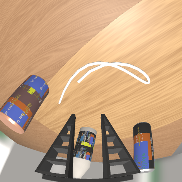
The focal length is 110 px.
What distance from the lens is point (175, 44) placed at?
4.82 inches

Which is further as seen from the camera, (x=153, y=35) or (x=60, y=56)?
(x=60, y=56)

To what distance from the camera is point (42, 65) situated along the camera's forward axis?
202 mm

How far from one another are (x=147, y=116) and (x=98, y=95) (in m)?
0.144

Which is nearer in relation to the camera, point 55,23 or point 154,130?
point 55,23

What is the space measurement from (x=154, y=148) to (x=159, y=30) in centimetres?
48.9

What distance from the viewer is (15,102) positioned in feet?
0.499

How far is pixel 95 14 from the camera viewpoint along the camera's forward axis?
125mm

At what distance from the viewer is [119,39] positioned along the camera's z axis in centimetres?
14.3

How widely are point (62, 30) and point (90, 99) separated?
0.154 m

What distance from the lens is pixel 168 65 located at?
0.149m

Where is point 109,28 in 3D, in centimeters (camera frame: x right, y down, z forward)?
(2.8, -9.1, 13.5)

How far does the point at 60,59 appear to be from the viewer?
0.186 m

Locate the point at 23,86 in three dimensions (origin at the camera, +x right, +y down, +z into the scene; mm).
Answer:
(-137, -9, 183)

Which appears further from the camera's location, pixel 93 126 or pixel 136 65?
pixel 93 126

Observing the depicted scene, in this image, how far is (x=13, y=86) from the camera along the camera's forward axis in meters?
0.272

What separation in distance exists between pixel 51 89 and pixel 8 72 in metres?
0.150
